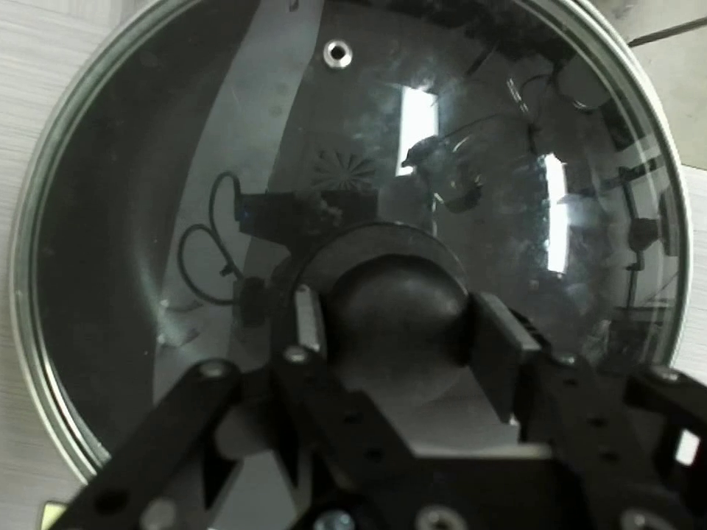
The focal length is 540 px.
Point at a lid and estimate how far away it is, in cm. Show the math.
Location: (300, 118)
Endpoints: (14, 260), (667, 133)
Span in the image = sqrt((667 - 14)^2 + (260 - 133)^2) = 665 px
Actual span: about 25.3 cm
Distance = focal length * actual span / span in the image = 540 * 25.3 / 665 = 20.5 cm
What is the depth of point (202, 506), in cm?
10.1
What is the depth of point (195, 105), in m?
0.201
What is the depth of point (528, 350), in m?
0.131
